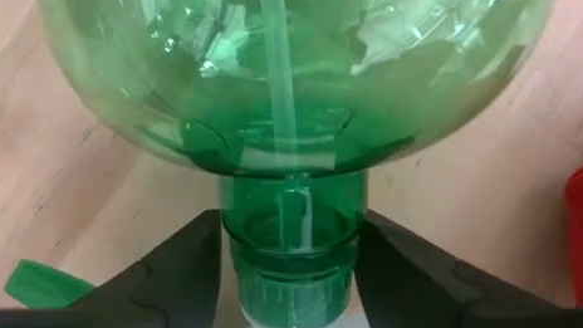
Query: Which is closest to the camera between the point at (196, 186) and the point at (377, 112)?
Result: point at (377, 112)
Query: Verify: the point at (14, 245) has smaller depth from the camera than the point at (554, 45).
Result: yep
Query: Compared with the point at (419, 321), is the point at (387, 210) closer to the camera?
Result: nope
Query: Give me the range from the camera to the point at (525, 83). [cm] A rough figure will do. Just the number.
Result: 14
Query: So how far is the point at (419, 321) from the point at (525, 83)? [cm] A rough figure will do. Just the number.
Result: 9
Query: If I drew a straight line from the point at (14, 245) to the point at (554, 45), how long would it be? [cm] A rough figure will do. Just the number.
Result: 18
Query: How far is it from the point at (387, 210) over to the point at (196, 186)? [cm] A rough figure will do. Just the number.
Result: 6
